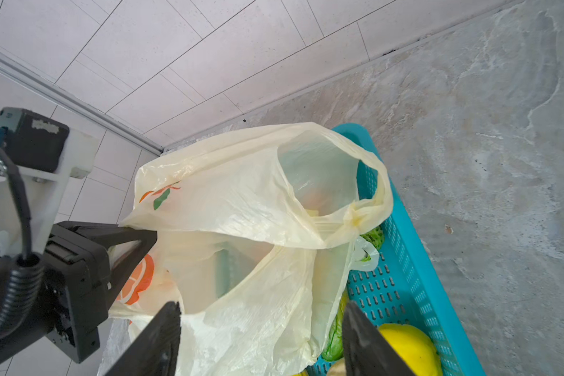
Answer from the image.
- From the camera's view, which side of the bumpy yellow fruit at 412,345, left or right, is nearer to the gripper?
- left
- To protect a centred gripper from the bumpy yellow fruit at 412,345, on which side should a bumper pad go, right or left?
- right
